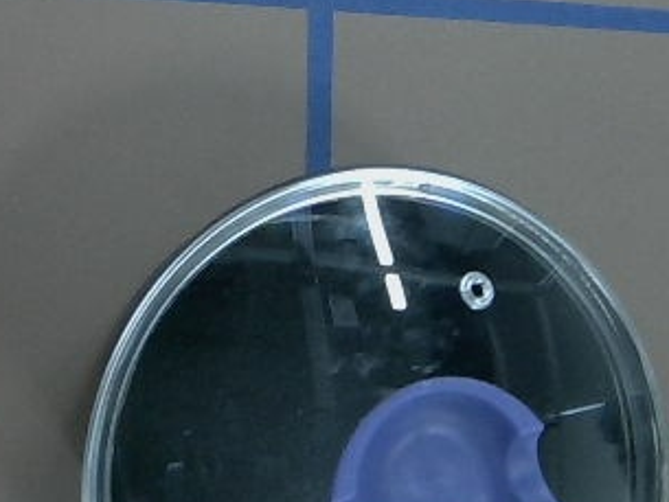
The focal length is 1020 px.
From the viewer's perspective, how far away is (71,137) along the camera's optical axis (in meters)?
0.361

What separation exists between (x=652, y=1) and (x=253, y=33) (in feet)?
0.558

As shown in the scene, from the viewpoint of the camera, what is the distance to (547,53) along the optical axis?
41.3 centimetres

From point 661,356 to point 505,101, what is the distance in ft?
0.395

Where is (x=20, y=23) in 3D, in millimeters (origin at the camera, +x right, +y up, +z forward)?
(-114, 82, 356)

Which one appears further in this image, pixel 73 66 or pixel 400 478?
pixel 73 66

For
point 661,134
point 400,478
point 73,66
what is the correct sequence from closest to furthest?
point 400,478 < point 73,66 < point 661,134

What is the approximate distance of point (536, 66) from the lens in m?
0.412

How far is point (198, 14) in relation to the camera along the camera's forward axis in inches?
14.72

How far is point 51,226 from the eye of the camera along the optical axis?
0.360m

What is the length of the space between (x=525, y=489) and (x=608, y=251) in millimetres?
180

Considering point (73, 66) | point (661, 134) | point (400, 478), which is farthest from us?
point (661, 134)

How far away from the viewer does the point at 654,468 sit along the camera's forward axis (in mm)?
327

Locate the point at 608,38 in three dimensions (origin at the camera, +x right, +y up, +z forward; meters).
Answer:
(0.112, 0.087, 0.421)

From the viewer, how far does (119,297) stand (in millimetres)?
367

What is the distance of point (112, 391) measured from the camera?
0.929 feet

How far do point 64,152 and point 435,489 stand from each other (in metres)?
0.184

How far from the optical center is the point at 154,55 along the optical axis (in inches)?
14.54

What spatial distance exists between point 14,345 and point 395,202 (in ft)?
0.472

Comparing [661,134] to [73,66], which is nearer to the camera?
[73,66]

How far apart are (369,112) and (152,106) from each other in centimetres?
8.4

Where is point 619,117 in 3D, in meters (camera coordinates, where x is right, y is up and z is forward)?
(0.116, 0.055, 0.422)
